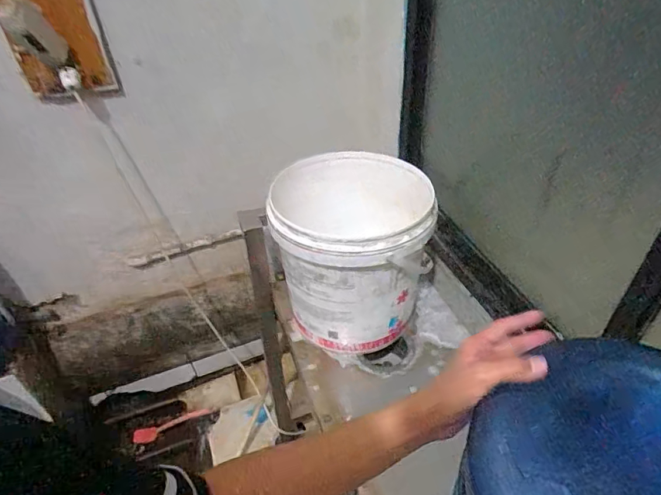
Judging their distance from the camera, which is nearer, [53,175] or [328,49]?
[328,49]

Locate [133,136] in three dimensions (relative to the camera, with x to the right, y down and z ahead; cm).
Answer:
(-48.9, -27.8, 109.5)

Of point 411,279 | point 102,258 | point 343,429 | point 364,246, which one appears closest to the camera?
point 343,429

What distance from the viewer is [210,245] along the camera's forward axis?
1.377m

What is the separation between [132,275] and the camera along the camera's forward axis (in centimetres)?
135.0

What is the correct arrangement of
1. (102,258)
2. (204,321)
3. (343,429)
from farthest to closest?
(204,321)
(102,258)
(343,429)

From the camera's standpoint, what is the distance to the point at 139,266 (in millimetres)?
1340

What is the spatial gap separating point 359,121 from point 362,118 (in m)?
0.012

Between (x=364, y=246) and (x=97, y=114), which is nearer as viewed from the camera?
(x=364, y=246)

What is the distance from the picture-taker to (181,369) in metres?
1.620

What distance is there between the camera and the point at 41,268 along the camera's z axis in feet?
4.136

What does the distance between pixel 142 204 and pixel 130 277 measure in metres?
0.256

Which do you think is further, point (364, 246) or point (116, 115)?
point (116, 115)

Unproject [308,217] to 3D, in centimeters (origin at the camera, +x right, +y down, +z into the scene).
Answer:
(-5.1, -7.2, 102.5)

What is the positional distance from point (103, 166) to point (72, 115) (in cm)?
15.2

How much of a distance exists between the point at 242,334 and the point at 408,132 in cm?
96.7

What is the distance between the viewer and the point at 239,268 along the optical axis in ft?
4.755

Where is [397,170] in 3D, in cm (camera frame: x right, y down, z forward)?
(13.8, -15.8, 86.9)

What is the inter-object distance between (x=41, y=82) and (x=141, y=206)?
14.83 inches

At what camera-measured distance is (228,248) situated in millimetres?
1394

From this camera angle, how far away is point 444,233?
3.430 feet

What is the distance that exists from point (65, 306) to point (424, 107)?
1.182 metres

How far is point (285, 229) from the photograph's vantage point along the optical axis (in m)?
0.718
